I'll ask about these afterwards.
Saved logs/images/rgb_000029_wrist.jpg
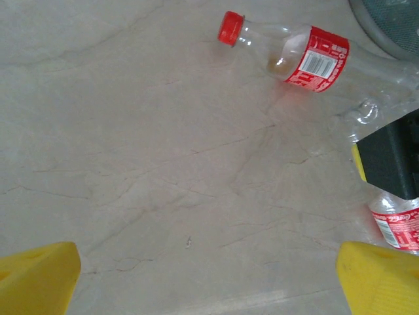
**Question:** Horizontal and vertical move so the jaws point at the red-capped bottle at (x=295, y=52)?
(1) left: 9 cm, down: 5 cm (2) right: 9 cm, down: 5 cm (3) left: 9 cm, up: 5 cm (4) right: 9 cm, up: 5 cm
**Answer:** (4) right: 9 cm, up: 5 cm

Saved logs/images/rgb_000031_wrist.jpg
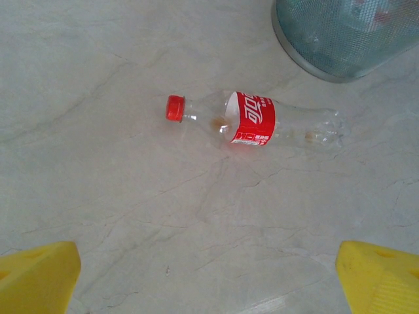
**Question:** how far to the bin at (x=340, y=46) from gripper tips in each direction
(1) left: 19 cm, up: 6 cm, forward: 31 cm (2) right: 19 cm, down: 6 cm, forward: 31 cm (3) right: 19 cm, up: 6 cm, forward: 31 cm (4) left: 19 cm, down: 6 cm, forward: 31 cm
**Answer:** (3) right: 19 cm, up: 6 cm, forward: 31 cm

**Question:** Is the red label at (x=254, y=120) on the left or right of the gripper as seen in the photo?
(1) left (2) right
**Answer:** (2) right

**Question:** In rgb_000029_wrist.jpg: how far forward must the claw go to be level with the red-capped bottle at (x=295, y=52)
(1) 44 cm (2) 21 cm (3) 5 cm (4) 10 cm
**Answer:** (2) 21 cm

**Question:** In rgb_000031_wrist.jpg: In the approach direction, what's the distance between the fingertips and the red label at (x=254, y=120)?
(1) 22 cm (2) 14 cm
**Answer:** (1) 22 cm

